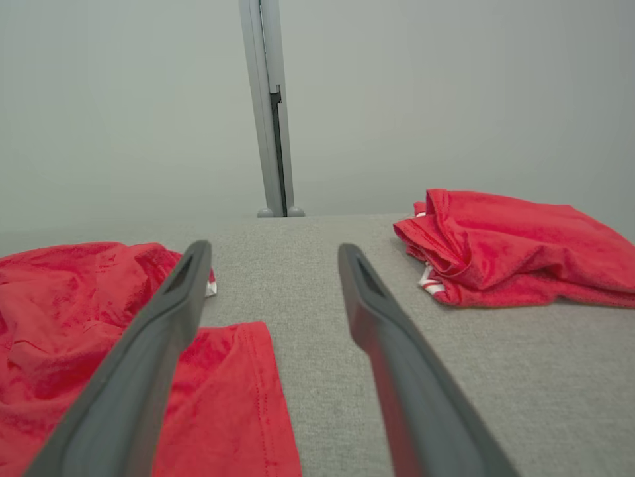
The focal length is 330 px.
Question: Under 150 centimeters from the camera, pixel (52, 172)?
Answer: yes

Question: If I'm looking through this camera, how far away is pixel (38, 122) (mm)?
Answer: 645 millimeters

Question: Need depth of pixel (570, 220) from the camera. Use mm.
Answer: 332 millimeters

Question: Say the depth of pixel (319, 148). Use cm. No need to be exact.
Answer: 67 centimeters

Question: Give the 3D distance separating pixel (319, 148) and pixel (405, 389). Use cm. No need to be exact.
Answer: 64 centimeters

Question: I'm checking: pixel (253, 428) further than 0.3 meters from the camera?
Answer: no

